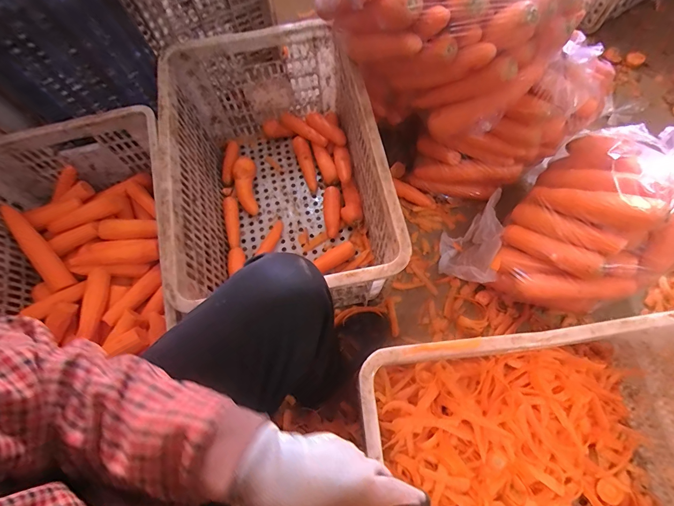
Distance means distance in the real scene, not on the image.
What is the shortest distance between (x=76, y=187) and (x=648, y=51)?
1454 millimetres

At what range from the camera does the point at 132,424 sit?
0.262 metres

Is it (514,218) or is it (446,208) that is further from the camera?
(446,208)

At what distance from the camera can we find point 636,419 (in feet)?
2.117

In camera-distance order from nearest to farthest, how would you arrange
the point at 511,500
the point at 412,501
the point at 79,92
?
the point at 412,501 < the point at 511,500 < the point at 79,92

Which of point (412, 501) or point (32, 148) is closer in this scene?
point (412, 501)

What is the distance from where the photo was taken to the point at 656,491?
60.8 centimetres

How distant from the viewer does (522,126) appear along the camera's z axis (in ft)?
1.915

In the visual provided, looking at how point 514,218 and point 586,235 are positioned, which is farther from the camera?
point 514,218

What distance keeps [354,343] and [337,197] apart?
31.6 cm

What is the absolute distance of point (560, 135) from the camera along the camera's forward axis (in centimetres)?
59.8

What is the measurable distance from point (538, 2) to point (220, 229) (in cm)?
64.5

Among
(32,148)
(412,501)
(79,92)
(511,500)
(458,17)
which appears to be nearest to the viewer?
(412,501)

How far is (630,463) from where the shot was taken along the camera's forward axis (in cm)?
63.5

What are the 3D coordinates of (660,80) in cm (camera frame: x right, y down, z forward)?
(84.6, -45.1, 91.3)

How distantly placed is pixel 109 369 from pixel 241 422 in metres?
0.121

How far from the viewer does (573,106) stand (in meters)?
0.569

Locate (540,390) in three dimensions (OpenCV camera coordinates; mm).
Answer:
(340, 230, 584)

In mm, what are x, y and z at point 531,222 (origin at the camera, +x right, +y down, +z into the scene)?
(361, -57, 649)

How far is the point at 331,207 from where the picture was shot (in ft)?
2.531

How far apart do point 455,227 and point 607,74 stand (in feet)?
1.228

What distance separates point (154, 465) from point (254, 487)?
7.8 cm

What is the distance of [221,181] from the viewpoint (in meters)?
0.810
